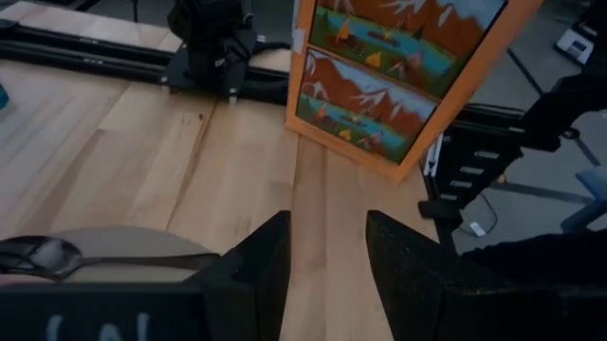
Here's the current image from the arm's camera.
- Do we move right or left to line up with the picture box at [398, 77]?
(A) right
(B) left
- (A) right
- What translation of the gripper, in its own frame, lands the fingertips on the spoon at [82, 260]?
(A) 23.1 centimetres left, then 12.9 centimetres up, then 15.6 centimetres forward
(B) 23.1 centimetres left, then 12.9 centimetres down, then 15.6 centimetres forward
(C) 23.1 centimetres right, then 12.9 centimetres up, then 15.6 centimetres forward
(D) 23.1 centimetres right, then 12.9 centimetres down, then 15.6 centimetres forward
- (B) 23.1 centimetres left, then 12.9 centimetres down, then 15.6 centimetres forward
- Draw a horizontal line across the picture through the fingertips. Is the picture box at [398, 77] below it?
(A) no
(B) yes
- (A) no
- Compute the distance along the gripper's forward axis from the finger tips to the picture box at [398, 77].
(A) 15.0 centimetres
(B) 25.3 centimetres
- (B) 25.3 centimetres
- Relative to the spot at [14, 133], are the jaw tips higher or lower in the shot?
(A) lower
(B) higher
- (A) lower
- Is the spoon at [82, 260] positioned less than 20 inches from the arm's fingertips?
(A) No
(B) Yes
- (B) Yes
